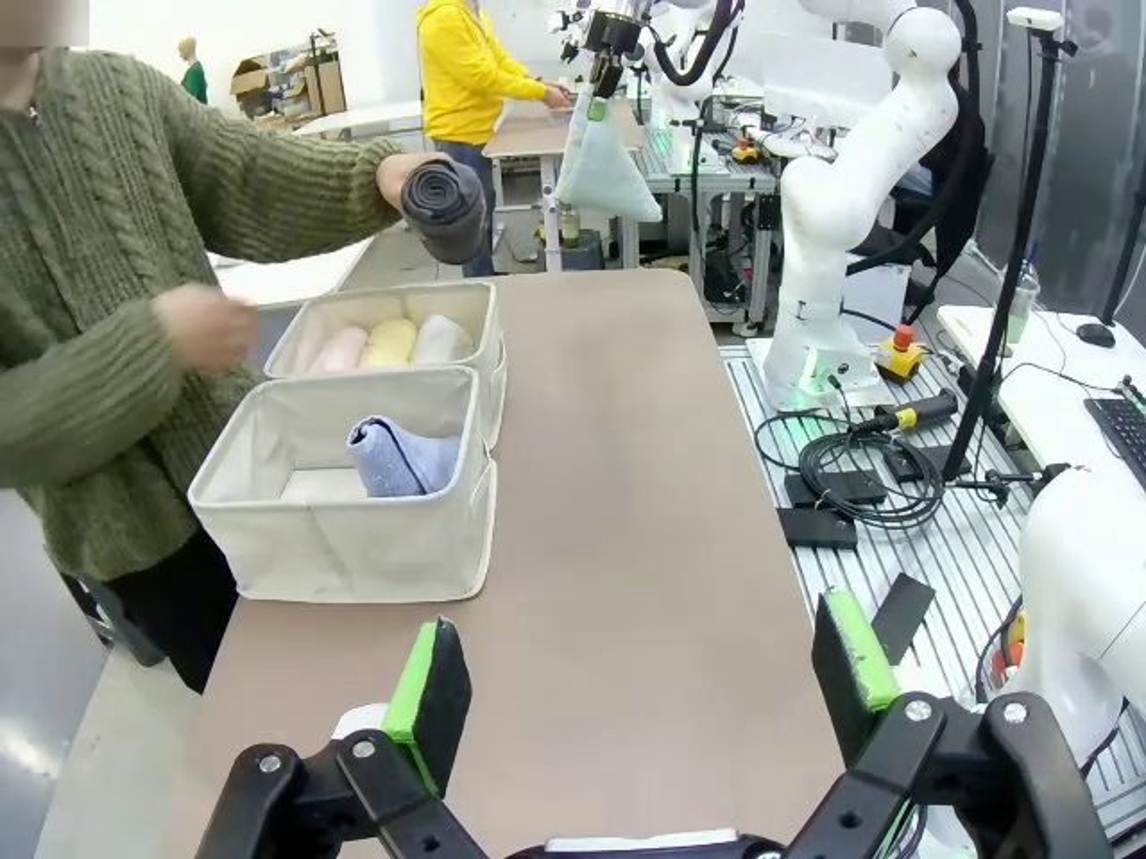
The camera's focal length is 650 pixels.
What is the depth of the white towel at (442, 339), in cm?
96.2
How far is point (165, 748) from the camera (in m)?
1.293
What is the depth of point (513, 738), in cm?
51.1
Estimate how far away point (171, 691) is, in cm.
143.3
